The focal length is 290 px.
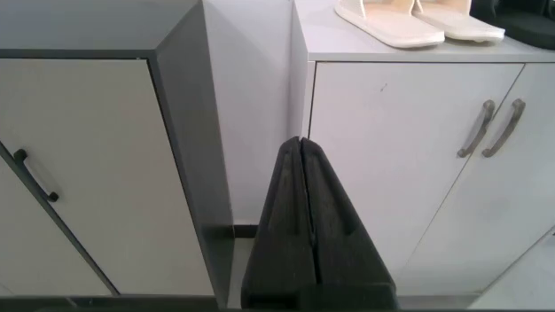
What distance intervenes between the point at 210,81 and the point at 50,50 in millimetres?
260

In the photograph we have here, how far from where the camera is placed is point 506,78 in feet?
0.988

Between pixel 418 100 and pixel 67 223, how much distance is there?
523mm

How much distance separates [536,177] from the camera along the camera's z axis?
0.402 meters

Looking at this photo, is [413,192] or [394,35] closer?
[394,35]

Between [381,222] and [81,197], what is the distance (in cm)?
44.4

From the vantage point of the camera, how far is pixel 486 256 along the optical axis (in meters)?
0.515

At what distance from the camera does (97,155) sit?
0.352 m

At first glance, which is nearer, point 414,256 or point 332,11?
point 332,11

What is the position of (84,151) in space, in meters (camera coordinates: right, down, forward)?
(-0.237, -0.006, 0.348)

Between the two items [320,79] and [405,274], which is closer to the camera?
[320,79]

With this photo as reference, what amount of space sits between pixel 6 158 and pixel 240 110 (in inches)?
14.31

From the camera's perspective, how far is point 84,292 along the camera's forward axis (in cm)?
59.1

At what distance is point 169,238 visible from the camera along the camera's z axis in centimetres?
46.5

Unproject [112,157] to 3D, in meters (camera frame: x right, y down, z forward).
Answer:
(-0.206, 0.002, 0.354)

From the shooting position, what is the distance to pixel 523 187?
0.410 metres

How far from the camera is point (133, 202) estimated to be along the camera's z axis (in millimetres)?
407

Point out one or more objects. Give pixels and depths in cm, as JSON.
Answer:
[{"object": "dark cabinet", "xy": [91, 156], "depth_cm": 35.3}, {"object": "white cabinet", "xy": [393, 165], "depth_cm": 37.2}]
